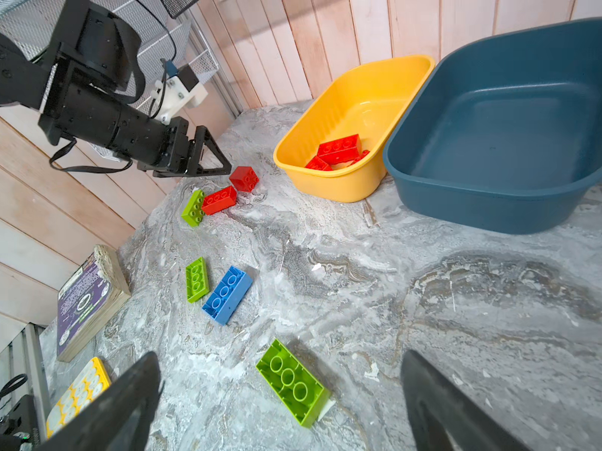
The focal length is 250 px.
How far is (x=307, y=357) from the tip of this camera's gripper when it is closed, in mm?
179

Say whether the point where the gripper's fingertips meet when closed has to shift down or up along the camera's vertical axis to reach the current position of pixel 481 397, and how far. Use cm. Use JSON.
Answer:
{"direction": "down", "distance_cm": 6.6}

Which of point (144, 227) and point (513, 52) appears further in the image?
point (144, 227)

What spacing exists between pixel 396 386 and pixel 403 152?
0.767 ft

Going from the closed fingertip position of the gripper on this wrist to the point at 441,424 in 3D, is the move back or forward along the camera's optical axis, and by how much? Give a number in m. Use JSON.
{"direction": "back", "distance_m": 0.018}

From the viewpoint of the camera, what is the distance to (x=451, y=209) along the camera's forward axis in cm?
26.2

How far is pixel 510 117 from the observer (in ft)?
1.095

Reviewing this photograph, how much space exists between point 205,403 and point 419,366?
268 millimetres

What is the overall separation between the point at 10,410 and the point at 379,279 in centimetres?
57.8

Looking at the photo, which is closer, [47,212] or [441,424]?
[441,424]

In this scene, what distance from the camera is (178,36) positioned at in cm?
58.5

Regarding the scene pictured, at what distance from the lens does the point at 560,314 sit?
8.14 inches

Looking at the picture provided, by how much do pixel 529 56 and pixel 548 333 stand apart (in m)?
0.314

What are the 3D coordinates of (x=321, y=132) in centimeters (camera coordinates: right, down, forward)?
(3.2, -15.1, 43.9)

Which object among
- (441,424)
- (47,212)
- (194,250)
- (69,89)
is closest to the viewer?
(441,424)

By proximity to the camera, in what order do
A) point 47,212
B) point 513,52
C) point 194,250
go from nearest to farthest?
point 513,52
point 194,250
point 47,212

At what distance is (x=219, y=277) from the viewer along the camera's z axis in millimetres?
376

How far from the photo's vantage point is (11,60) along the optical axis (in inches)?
7.64

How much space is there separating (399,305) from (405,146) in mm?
177

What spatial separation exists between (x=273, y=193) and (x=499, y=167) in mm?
311

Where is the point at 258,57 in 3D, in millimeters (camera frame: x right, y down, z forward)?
(-115, -413, 654)

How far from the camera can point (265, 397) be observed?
24.9 cm

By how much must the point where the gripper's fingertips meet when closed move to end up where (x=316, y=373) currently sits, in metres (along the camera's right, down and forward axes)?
(0.020, 0.083, 0.150)

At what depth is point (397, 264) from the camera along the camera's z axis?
0.280 metres

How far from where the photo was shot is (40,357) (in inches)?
17.71

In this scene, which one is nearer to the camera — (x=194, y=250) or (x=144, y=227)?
(x=194, y=250)

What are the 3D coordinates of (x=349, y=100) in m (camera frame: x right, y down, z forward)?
(0.087, -0.214, 0.469)
